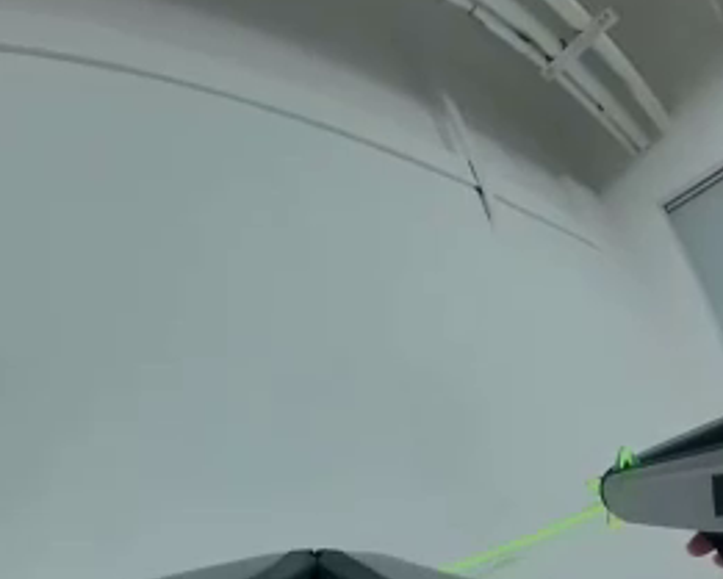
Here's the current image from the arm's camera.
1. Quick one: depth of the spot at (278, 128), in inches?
About 36.7 in from the camera.
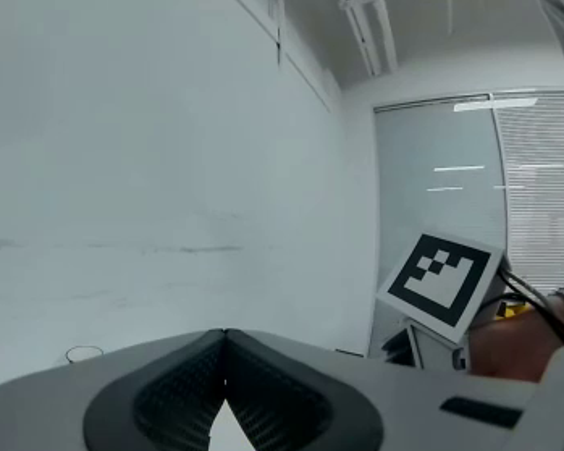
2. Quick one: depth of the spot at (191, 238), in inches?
About 25.8 in from the camera.
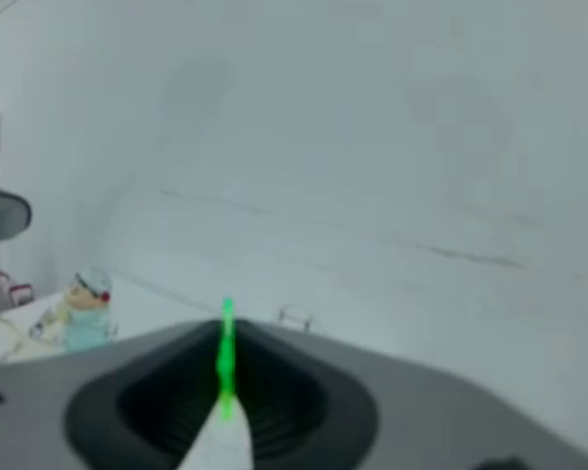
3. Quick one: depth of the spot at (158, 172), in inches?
About 24.9 in from the camera.
